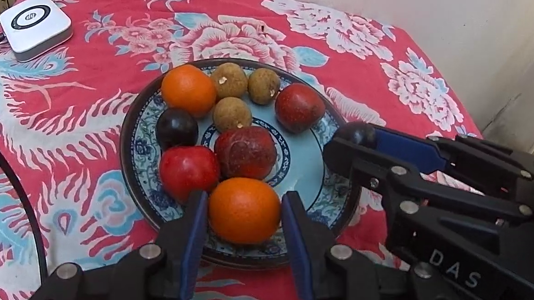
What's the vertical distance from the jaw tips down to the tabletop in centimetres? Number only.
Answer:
2.3
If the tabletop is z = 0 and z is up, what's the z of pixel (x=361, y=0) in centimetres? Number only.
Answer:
2.5
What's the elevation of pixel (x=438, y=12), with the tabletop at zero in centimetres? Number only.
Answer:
5.6
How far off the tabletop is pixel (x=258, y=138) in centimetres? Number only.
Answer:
3.1
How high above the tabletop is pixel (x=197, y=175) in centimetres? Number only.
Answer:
2.7
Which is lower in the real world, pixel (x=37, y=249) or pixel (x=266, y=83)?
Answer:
pixel (x=37, y=249)
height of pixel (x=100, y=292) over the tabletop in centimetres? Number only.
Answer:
5.8
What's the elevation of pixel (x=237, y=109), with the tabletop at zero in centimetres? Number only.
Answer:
2.3
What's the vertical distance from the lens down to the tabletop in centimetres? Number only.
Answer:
14.4
